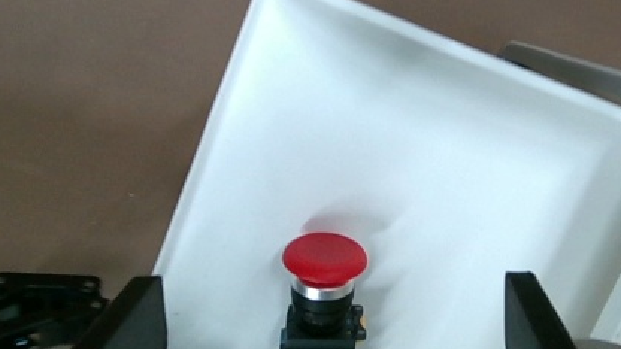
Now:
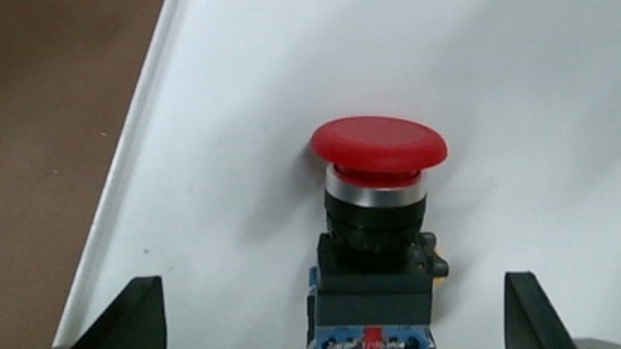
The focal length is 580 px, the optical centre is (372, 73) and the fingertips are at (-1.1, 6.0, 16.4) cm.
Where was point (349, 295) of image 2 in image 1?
out of view
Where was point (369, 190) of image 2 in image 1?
[317, 290]
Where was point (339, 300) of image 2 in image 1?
out of view
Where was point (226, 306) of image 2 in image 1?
out of view
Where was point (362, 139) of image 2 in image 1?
[313, 259]
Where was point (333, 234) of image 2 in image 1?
[295, 311]
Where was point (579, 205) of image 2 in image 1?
[459, 289]
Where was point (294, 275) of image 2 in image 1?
[271, 331]
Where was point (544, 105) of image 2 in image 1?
[436, 225]
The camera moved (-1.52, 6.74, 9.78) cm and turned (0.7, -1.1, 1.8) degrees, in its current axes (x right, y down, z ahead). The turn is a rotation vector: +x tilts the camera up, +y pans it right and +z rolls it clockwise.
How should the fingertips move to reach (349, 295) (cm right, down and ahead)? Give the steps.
In image 1: out of view, so can't triangulate
Depth by eye ≈ 15.5 cm
Right of the camera = (x - centre x) * depth / focal length = (349 - 372) * 15.5 / 580 = -0.6 cm
Down from the camera = (y - centre y) * depth / focal length = (295 - 73) * 15.5 / 580 = 5.9 cm
From the fingertips = (right, down, depth) - fingertips = (-0.6, 5.9, 15.5) - (-1.1, 6.0, 16.4) = (0.5, -0.1, -0.9) cm
Between the fingers? yes
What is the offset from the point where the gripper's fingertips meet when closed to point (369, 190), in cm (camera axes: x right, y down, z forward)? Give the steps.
In image 1: (317, 290)
Lens distortion: small
Without the rotation = (317, 290) rotated by (-0.7, 1.1, -1.8) degrees = (335, 299)
Shift in y = 299 - 190 = 109 px
Pixels from centre = 299 - 73 = 226 px
Depth = (focal length * move down - pixels from centre * move ahead) / shift = (580 * 6.74 - 226 * 9.78) / 109 = (3909.2 - 2210.28) / 109 = 1698.92 / 109 = 15.6 cm
Right of the camera = (x - centre x) * depth / focal length = (369 - 372) * 15.6 / 580 = -0.1 cm
Down from the camera = (y - centre y) * depth / focal length = (190 - 73) * 15.6 / 580 = 3.1 cm
From the fingertips = (right, down, depth) - fingertips = (-0.1, 3.1, 15.6) - (-1.1, 6.0, 16.4) = (1.0, -2.9, -0.8) cm
Between the fingers? no
